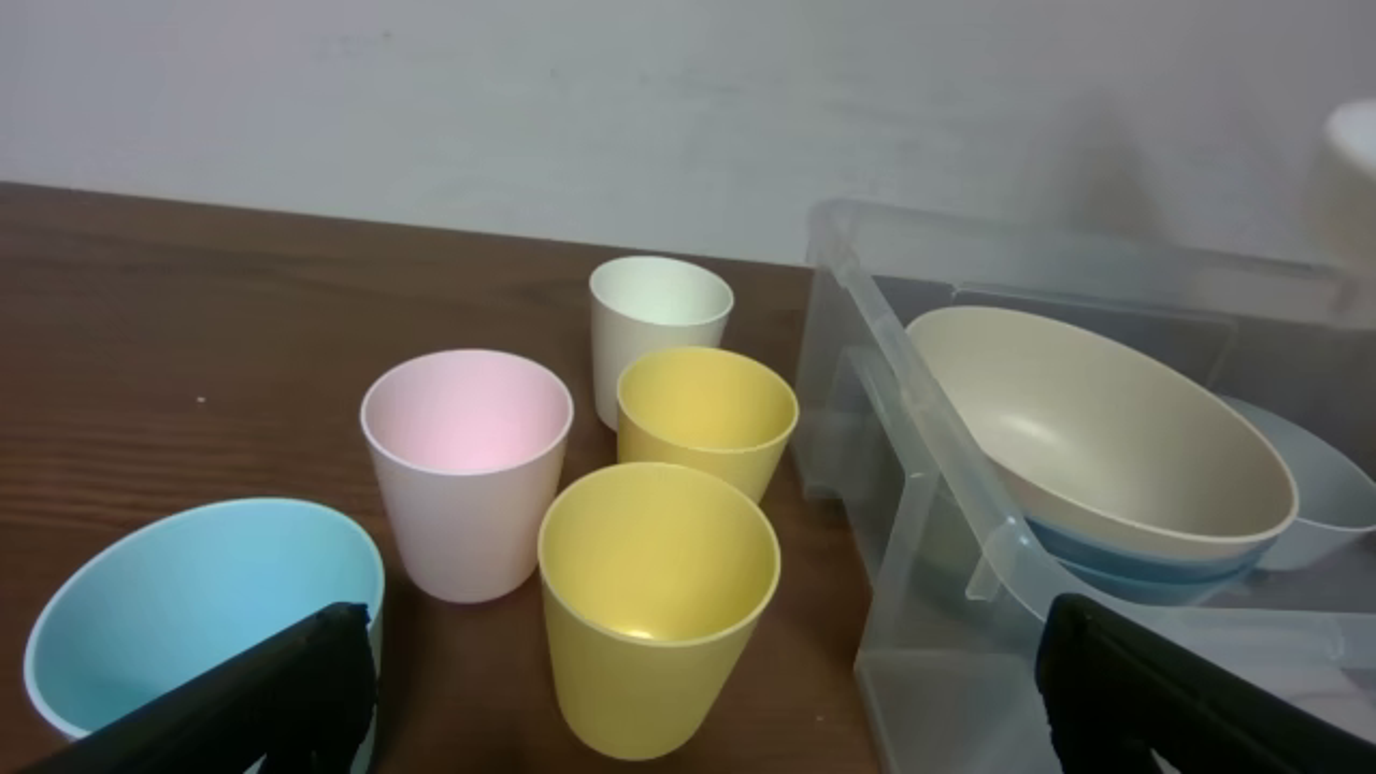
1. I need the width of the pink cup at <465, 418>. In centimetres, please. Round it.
Somewhere near 7 centimetres.
